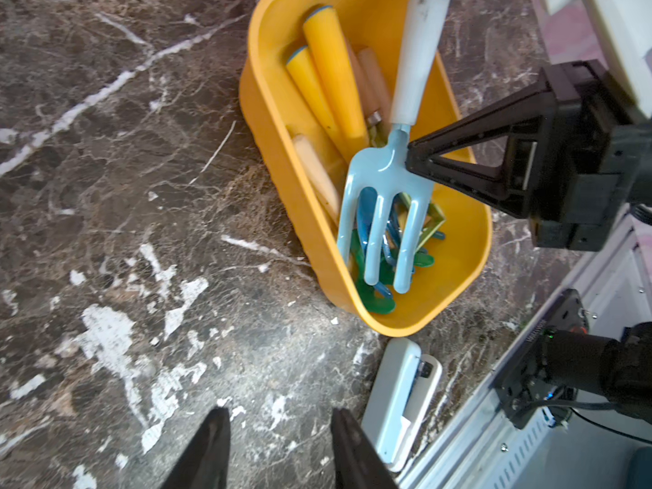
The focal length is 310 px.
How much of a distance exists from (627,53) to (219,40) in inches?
9.52

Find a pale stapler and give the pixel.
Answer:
[397, 404]

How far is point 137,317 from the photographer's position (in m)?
0.198

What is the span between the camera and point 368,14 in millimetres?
270

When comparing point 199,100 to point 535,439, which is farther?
point 535,439

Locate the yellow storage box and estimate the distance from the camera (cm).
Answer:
(263,102), 19.4 cm

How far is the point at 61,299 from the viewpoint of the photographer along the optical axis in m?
0.174

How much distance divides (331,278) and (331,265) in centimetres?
1.7

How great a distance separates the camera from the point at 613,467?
1.746 ft

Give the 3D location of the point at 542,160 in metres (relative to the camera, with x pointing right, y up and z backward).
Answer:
(0.116, 0.043, -0.189)

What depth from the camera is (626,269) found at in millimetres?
586

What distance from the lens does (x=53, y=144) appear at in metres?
0.176

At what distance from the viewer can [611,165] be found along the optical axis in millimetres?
164

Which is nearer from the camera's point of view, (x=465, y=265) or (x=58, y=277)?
(x=58, y=277)

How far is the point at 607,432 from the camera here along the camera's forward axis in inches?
20.77

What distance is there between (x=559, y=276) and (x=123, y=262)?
0.546m

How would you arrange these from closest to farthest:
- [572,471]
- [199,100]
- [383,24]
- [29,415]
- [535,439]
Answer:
1. [29,415]
2. [199,100]
3. [383,24]
4. [535,439]
5. [572,471]

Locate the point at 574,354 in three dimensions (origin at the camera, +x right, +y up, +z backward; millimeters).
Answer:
(285, -121, -406)

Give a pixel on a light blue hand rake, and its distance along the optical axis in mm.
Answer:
(381, 178), 248 mm

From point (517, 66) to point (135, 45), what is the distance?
1.518ft
